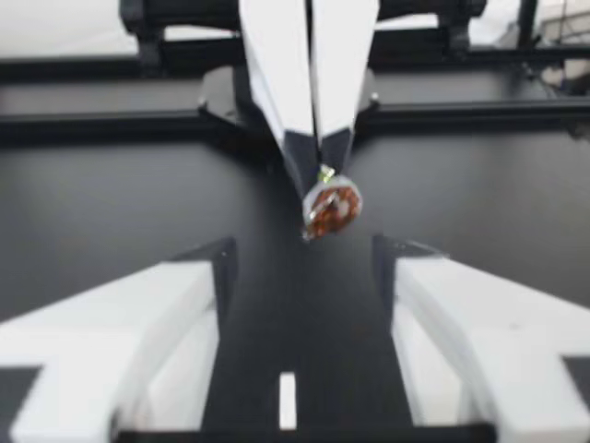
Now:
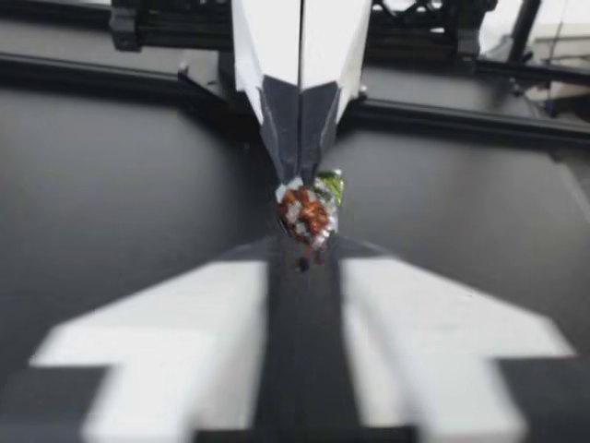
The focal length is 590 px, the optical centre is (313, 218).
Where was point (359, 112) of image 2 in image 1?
[374, 119]
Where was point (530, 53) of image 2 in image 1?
[538, 36]
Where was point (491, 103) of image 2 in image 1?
[507, 91]
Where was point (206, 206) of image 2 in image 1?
[240, 230]
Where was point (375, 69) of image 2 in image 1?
[385, 75]
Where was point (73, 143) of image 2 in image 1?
[109, 189]
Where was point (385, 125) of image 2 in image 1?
[403, 129]
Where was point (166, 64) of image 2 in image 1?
[186, 101]
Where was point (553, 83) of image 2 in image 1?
[567, 62]
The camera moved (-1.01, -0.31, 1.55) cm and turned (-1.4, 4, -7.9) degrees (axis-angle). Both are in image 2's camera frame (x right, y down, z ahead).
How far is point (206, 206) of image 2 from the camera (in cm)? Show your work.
Same point in image 1: (240, 230)
Lens distortion: small
Without the rotation = (240, 230) rotated by (1.4, -4, 7.9) degrees = (198, 203)
Disparity in x = 198 - 206 = -8 px, too small to triangulate
Estimated depth: about 47.4 cm
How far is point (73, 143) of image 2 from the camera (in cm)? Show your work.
Same point in image 1: (109, 189)
Lens distortion: small
Without the rotation = (109, 189) rotated by (1.4, -4, 7.9) degrees = (68, 142)
Disparity in x = 68 - 73 = -5 px, too small to triangulate
Estimated depth: about 51.4 cm
